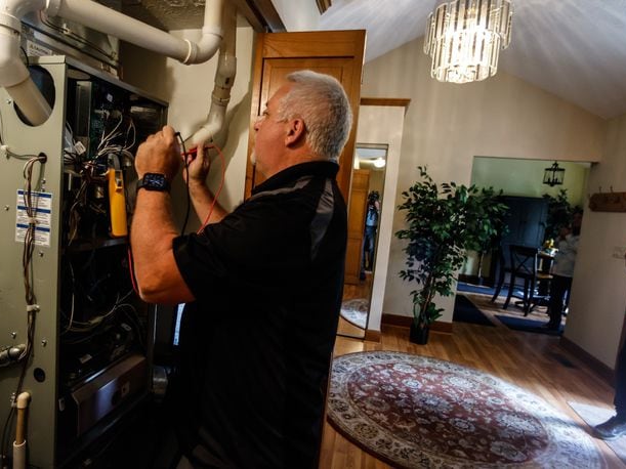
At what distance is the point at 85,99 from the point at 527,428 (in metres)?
3.07

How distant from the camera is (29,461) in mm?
1033

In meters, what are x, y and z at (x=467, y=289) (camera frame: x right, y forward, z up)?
(2.91, 6.80, -1.03)

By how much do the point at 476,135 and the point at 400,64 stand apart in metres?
1.18

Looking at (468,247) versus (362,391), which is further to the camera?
(468,247)

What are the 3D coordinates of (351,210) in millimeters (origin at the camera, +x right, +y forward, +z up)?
(677, 6246, 423)

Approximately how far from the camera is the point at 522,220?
700 centimetres

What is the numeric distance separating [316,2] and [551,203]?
20.0ft

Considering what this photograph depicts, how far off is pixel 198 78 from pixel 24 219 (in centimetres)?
107

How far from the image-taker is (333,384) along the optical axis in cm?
272

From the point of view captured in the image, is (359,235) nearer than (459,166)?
No

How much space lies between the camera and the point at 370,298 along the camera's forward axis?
12.2 feet

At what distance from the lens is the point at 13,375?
3.38 feet

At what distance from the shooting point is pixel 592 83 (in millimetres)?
3402

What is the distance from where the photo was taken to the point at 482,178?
7.13 meters

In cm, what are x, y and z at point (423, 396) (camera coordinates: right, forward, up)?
(83, 270, -122)

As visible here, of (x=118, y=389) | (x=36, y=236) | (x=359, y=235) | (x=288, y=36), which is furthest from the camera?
(x=359, y=235)

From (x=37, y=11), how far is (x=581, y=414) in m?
3.76

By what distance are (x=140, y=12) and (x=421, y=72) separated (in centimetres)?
322

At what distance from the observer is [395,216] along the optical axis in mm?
4141

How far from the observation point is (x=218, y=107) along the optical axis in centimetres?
156

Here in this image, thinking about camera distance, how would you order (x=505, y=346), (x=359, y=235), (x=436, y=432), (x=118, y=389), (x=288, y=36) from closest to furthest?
1. (x=118, y=389)
2. (x=288, y=36)
3. (x=436, y=432)
4. (x=505, y=346)
5. (x=359, y=235)

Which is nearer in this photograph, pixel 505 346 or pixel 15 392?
pixel 15 392
